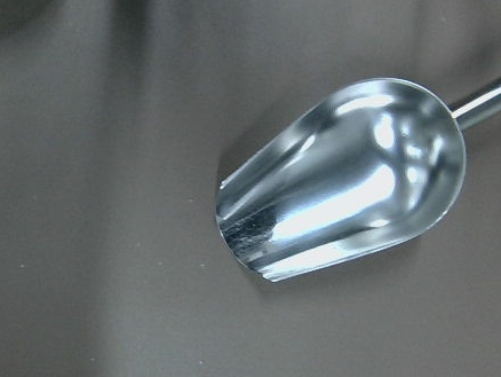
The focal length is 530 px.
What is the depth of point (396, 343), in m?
0.350
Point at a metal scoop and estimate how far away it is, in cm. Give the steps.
Pixel: (367, 170)
Edges: (368, 80), (419, 233)
Size in the image = √((419 - 368)² + (233 - 80)²) = 161 px
Real size ≈ 9.5 cm
Depth = focal length × real size / size in the image = 530 × 9.5 / 161 = 31.3 cm
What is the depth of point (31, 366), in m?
0.340
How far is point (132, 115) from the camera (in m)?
0.338
